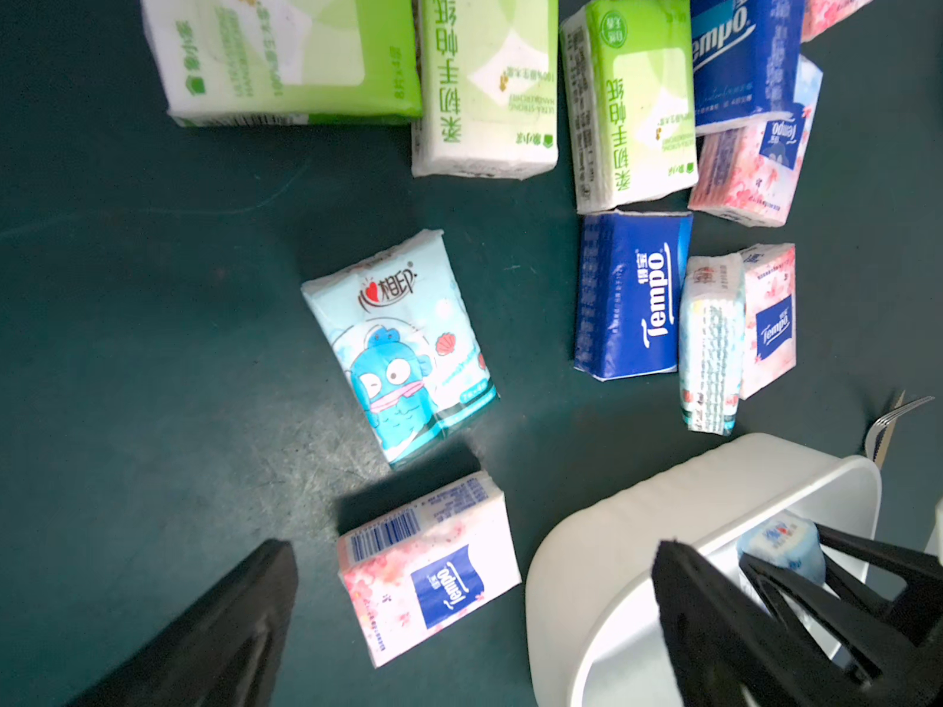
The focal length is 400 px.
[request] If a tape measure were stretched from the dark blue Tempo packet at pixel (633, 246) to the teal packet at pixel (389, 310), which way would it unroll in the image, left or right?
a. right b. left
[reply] b.
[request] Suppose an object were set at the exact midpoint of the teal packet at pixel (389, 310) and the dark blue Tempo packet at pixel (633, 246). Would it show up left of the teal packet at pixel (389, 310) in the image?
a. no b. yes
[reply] a.
